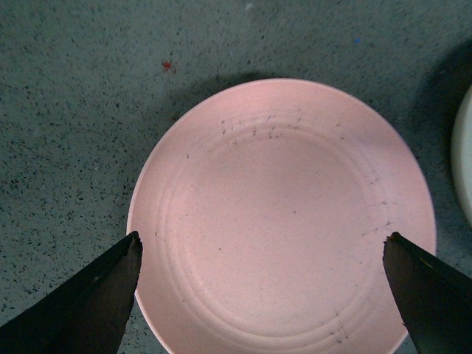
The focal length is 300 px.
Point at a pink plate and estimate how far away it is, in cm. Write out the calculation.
Position in the image: (271, 195)
Opposite edges: (129, 216), (433, 216)
Apparent span = 433 - 129 = 304 px
Actual span: about 22.5 cm
Distance from the camera = focal length * actual span / apparent span = 300 * 22.5 / 304 = 22.2 cm
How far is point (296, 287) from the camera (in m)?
0.23
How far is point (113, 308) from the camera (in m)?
0.08
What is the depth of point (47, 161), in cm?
21.4
